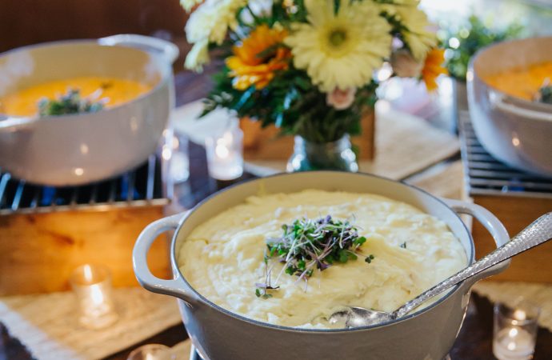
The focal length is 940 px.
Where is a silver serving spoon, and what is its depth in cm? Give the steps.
Position in the image: (478, 266)
Edges: (331, 322), (550, 228)
Span in pixels = √((550 - 331)² + (322 - 228)²) = 238 px
Actual span ≈ 20.7 cm
Distance from the camera = focal length × actual span / span in pixels = 940 × 20.7 / 238 = 81.8 cm
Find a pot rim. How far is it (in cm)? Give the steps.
Position in the image: (298, 329)
Edges: (170, 259), (473, 262)
Span in pixels = √((473 - 170)² + (262 - 259)²) = 303 px
Actual span ≈ 25.6 cm
Distance from the camera = focal length × actual span / span in pixels = 940 × 25.6 / 303 = 79.4 cm
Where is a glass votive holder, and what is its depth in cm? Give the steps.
Position in the image: (94, 296)
Edges: (86, 264), (102, 328)
Span in pixels = √((102 - 86)² + (328 - 264)²) = 66 px
Actual span ≈ 7.2 cm
Distance from the camera = focal length × actual span / span in pixels = 940 × 7.2 / 66 = 102.5 cm
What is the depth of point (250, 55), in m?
1.028
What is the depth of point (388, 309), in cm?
82.4
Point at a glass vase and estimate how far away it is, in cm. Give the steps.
Position in the image: (322, 156)
Edges: (290, 158), (355, 155)
Span in pixels = √((355 - 290)² + (158 - 155)²) = 65 px
Actual span ≈ 7.7 cm
Distance from the camera = focal length × actual span / span in pixels = 940 × 7.7 / 65 = 111.4 cm
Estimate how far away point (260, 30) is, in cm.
102.8
